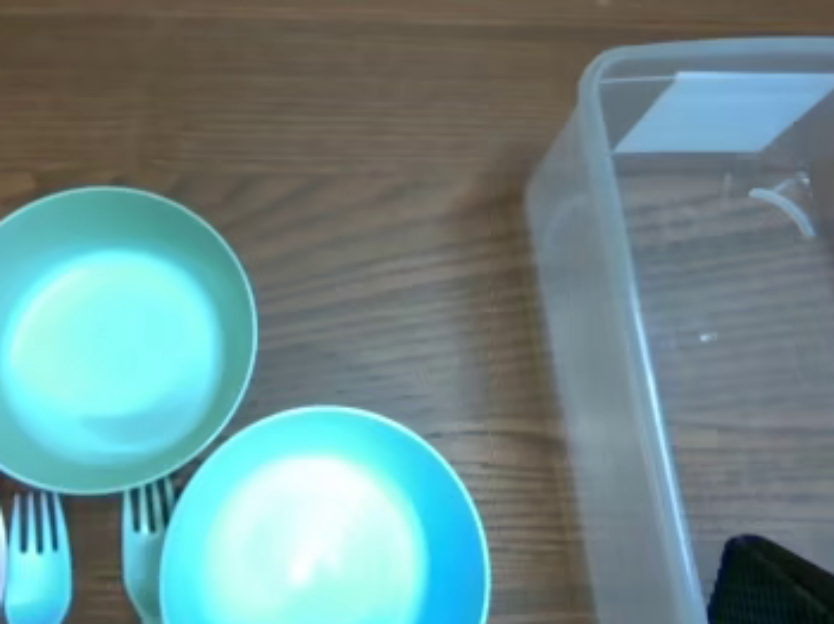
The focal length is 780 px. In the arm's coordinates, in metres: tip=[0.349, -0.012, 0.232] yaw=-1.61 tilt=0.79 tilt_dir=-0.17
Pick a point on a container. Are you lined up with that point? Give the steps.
Container: pixel (808, 275)
Where the gripper would land, going straight down: (257, 549)
Gap right in the image ≈ 0.276 m
Gap up in the image ≈ 0.134 m
Image right, in the arm's axes = (cos(yaw), sin(yaw)) = (cos(-1.61), sin(-1.61)) = (-0.039, -0.999)
Image up, in the arm's axes = (-sin(yaw), cos(yaw)) = (0.999, -0.039)
Move = gap right · image right + gap up · image up = 0.276 · (-0.039, -0.999) + 0.134 · (0.999, -0.039) = (0.123, -0.281) m
Goal = tip + move = (0.349, -0.012) + (0.123, -0.281) = (0.472, -0.293) m
Distance to move = √(0.123² + (-0.281)²) = 0.307 m
Lined up (within 0.02 m)? 0.307 ≥ 0.02, so no
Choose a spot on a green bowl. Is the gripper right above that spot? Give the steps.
Green bowl: pixel (94, 329)
Where the gripper would land, going straight down: (257, 549)
Gap right in the image ≈ -0.075 m
Gap up in the image ≈ 0.090 m
Image right, in the arm's axes = (cos(yaw), sin(yaw)) = (cos(-1.61), sin(-1.61)) = (-0.039, -0.999)
Image up, in the arm's axes = (-sin(yaw), cos(yaw)) = (0.999, -0.039)
Move = gap right · image right + gap up · image up = -0.075 · (-0.039, -0.999) + 0.090 · (0.999, -0.039) = (0.093, 0.071) m
Goal = tip + move = (0.349, -0.012) + (0.093, 0.071) = (0.442, 0.059) m
Distance to move = √(0.093² + 0.071²) = 0.117 m
Lined up (within 0.02 m)? 0.117 ≥ 0.02, so no
